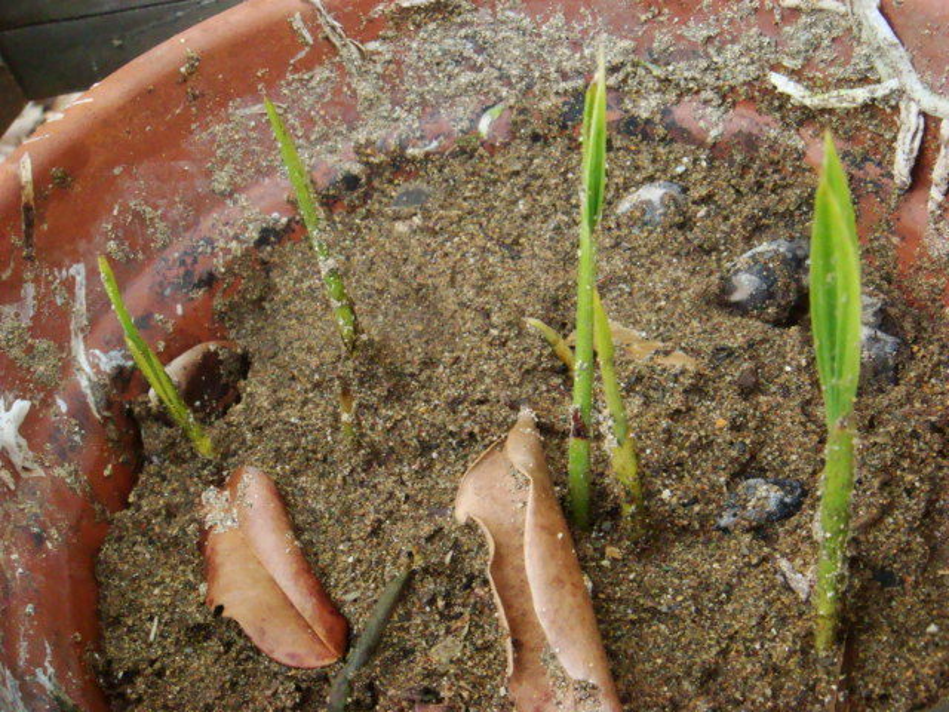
the white root fragment at column 832, row 97 depth (from camera):
31cm
direct distance the dark pebble at column 877, row 346–the white root fragment at column 832, row 97:
7cm
depth of the small stone in soil at column 761, row 503:
26cm
depth of the dark pebble at column 877, row 346:
28cm
point column 648, row 435 depth:
27cm
